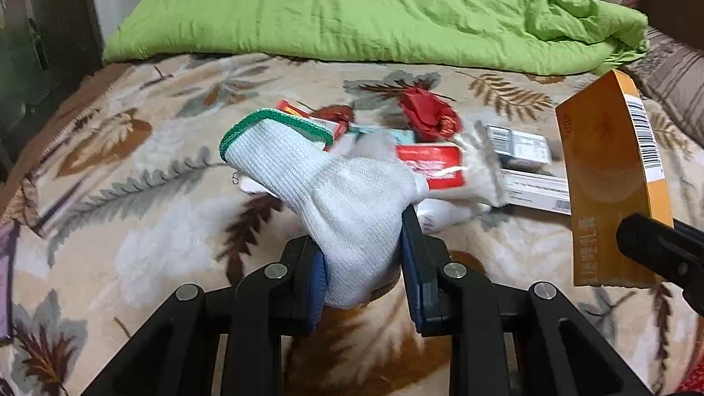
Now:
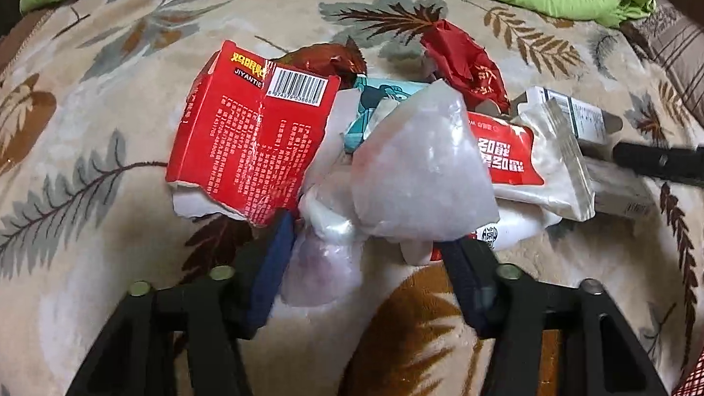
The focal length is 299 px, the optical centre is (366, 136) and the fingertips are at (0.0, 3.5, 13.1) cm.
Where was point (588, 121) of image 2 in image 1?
[528, 145]
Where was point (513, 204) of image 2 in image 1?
[449, 200]
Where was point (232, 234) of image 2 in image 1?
[271, 204]
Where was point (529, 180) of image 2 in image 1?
[458, 183]
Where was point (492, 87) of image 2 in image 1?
[453, 129]
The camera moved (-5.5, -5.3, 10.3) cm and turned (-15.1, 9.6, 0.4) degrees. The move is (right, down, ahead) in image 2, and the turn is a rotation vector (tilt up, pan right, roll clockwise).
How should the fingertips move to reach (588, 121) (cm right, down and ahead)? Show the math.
Match in image 1: (528, 145)
Lens distortion: too large to triangulate
Depth ≈ 18.3 cm
Right of the camera ≈ 17.1 cm
Down from the camera ≈ -1.2 cm
Offset = (right, down, depth) - fingertips = (17.1, -1.2, 18.3) - (0.0, 3.5, 13.1) = (17.1, -4.7, 5.2) cm
Between the fingers? no
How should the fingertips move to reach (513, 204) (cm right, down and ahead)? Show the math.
Match in image 1: (449, 200)
Lens distortion: too large to triangulate
Depth ≈ 13.6 cm
Right of the camera ≈ 7.5 cm
Down from the camera ≈ 3.4 cm
Offset = (right, down, depth) - fingertips = (7.5, 3.4, 13.6) - (0.0, 3.5, 13.1) = (7.5, -0.1, 0.5) cm
Between the fingers? no
